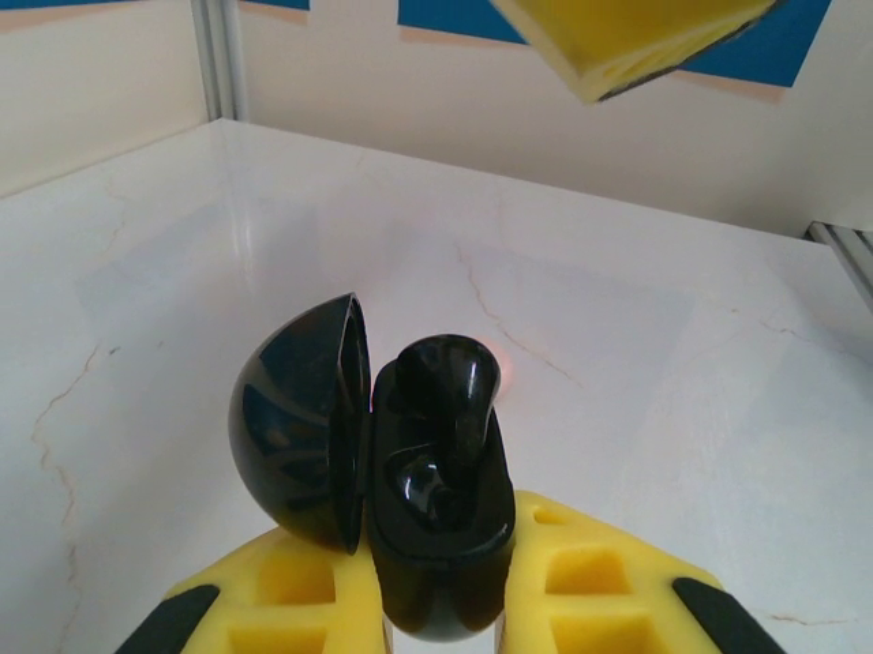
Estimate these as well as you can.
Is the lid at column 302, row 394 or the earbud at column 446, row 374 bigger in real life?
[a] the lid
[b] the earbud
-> [a] the lid
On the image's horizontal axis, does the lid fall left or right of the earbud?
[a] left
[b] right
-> [a] left
